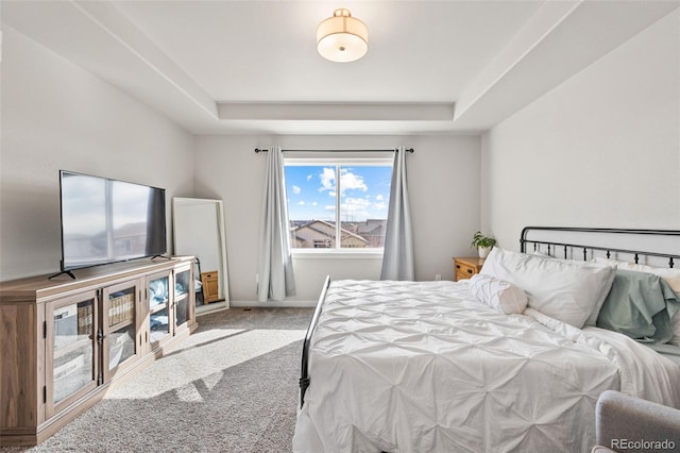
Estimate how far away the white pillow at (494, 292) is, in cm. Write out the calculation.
Edge pixels: (468, 282), (527, 305)
Actual size: about 43.1 cm
Apparent size = sqrt((527 - 468)^2 + (305 - 282)^2) = 63 px
Focal length: about 290 px
Depth = focal length * actual size / apparent size = 290 * 43.1 / 63 = 198.4 cm
